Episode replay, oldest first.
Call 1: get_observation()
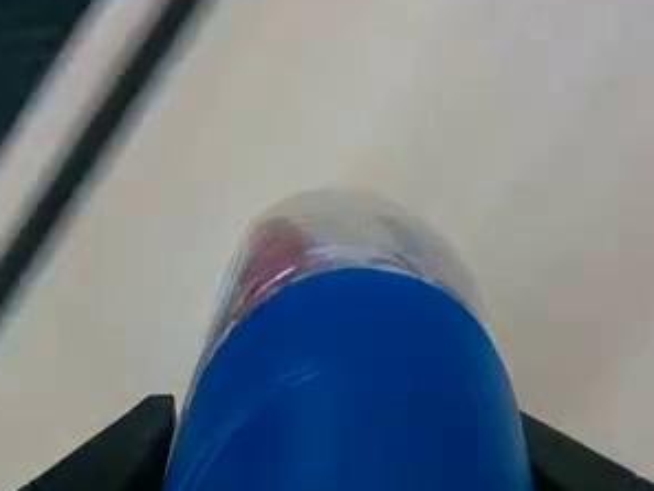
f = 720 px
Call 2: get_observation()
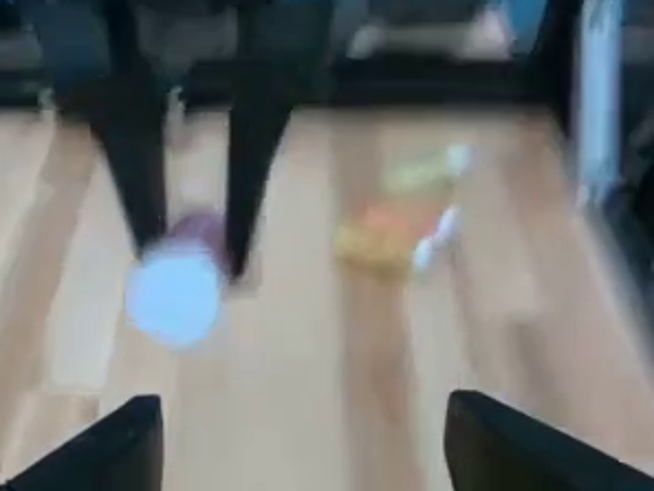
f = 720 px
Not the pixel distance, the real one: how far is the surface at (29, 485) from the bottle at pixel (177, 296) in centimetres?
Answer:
12.9
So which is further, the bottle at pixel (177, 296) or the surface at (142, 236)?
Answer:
surface at (142, 236)
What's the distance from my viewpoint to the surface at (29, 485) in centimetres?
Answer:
6.9
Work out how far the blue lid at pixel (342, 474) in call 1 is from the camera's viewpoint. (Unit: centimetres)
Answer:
6.8
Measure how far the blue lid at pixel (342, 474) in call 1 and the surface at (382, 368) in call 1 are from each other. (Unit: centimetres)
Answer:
1.4
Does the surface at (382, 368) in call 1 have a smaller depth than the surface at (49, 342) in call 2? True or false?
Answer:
True.
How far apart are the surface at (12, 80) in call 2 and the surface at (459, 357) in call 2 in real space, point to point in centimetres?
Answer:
44.8
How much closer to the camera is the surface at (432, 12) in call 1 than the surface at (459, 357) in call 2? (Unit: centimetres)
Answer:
23.2
